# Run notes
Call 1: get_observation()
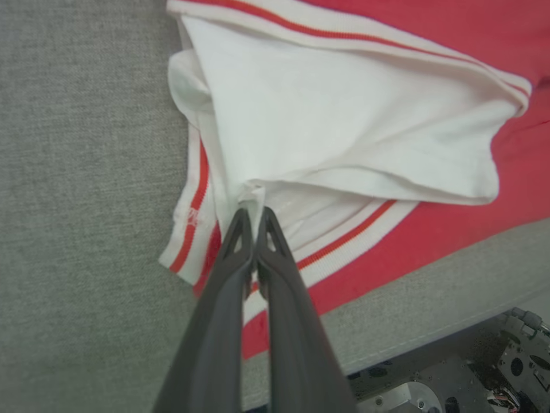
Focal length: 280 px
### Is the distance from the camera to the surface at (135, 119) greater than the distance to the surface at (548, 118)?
Nope

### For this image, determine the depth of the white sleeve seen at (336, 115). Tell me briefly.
I'd say 12.0 centimetres.

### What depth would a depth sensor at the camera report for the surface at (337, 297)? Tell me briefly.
I'd say 13.2 centimetres.

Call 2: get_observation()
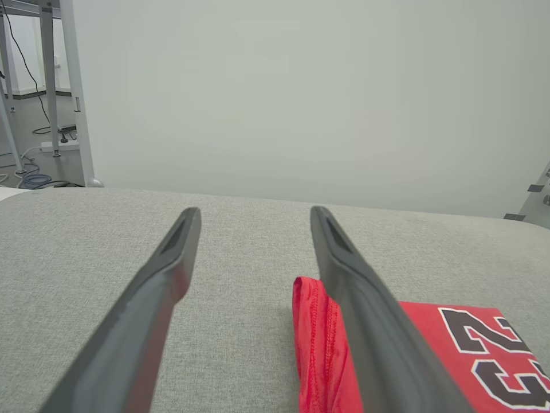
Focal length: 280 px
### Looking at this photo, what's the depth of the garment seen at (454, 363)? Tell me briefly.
24.1 centimetres, roughly.

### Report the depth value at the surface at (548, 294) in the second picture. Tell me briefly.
It's roughly 38.2 centimetres from the lens.

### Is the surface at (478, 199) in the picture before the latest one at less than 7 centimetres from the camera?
Nope

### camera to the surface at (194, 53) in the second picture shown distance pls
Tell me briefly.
The depth is 57.7 centimetres.

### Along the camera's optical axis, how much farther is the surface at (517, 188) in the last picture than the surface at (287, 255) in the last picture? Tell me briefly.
Just about 43.2 centimetres.

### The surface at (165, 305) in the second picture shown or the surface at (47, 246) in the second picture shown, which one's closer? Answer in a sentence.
The surface at (165, 305) in the second picture shown sits closer.

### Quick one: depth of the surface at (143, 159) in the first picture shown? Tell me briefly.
It's 10.5 centimetres away.

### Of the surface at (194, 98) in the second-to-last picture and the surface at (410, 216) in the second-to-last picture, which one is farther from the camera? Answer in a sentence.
The surface at (410, 216) in the second-to-last picture is further away.

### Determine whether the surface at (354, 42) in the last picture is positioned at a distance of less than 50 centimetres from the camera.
Nope

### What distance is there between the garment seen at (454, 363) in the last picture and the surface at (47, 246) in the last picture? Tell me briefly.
Looks like 42.7 centimetres.

